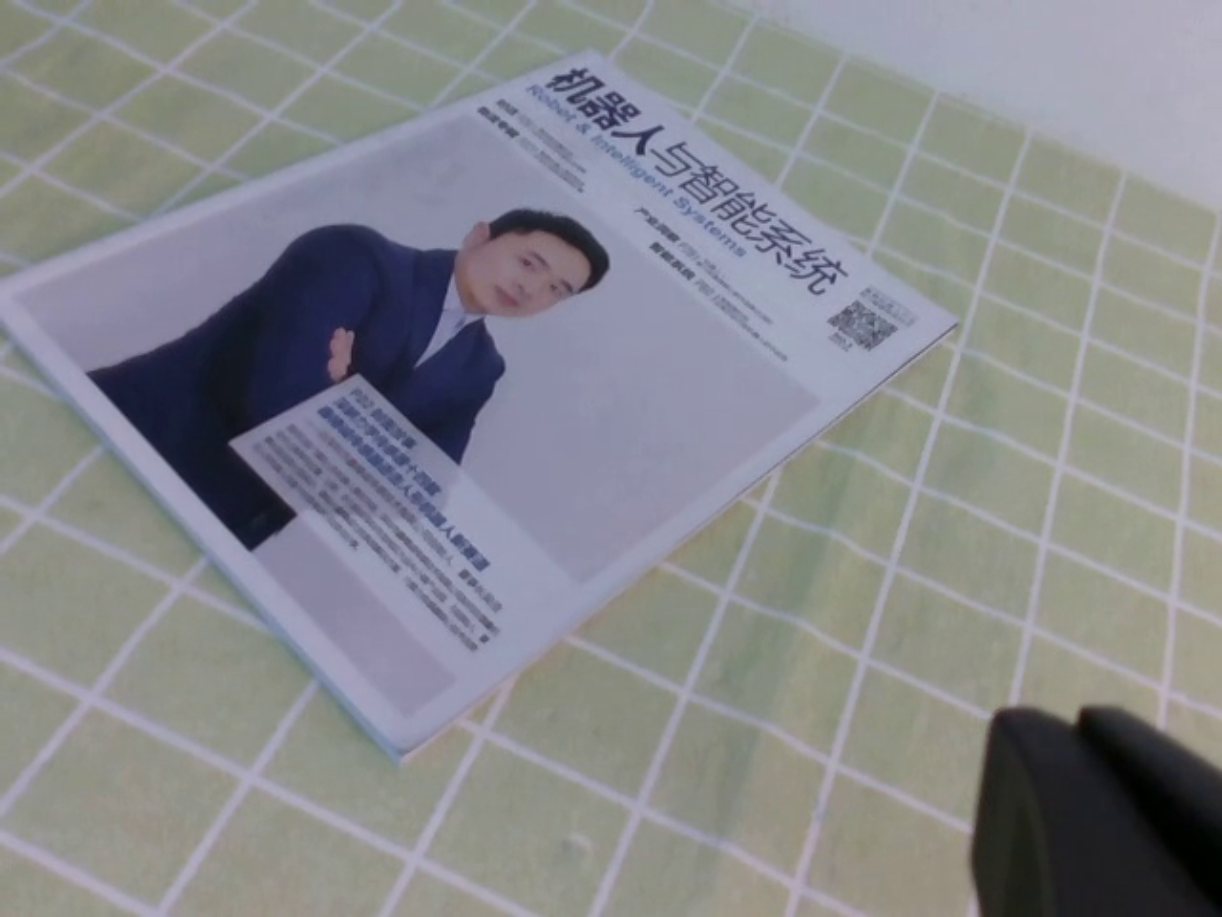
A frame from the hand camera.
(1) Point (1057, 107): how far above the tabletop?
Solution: 0.015 m
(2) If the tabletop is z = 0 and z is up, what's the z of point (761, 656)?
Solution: 0.000 m
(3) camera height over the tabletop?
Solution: 0.311 m
